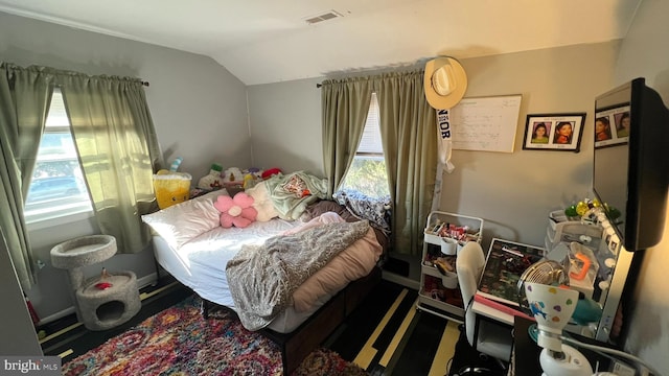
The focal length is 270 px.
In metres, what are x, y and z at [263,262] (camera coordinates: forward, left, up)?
(1.80, 0.47, -0.50)

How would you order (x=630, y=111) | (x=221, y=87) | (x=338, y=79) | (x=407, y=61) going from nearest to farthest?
(x=630, y=111), (x=407, y=61), (x=338, y=79), (x=221, y=87)

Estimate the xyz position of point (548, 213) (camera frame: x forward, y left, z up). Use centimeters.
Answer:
(200, -158, -19)

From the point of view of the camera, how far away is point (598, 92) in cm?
174

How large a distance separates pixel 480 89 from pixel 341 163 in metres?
1.36

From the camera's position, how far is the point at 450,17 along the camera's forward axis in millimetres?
1802

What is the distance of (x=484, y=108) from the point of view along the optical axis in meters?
2.09

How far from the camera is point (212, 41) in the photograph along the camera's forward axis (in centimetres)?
257

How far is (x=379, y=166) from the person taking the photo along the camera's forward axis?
2.75 m

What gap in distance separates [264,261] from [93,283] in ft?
5.43

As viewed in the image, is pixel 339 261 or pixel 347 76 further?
pixel 347 76

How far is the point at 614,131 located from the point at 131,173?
130 inches

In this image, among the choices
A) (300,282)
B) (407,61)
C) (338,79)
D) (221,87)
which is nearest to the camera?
(300,282)

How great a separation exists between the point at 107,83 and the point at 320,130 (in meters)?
1.95

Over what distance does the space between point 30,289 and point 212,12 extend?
2587 mm

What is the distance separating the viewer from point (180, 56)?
286cm

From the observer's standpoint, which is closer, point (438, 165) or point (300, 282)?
point (300, 282)

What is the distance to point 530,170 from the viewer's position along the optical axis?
2.02 meters

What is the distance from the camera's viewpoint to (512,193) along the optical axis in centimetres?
212

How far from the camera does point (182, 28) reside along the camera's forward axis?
2.24 m

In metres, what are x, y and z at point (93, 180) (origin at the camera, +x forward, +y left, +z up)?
(2.35, 2.09, 0.07)

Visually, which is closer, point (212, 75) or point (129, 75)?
point (129, 75)

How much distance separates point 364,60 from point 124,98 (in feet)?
7.20
